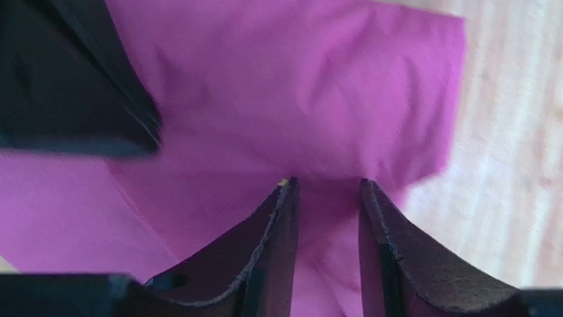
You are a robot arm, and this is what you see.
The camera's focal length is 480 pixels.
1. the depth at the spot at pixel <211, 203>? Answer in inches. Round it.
approx. 6 inches
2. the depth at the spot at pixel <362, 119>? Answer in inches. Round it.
approx. 6 inches
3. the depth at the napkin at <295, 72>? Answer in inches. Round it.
approx. 6 inches
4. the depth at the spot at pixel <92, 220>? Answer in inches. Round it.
approx. 6 inches
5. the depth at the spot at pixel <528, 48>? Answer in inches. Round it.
approx. 6 inches
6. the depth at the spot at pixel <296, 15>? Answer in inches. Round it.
approx. 5 inches
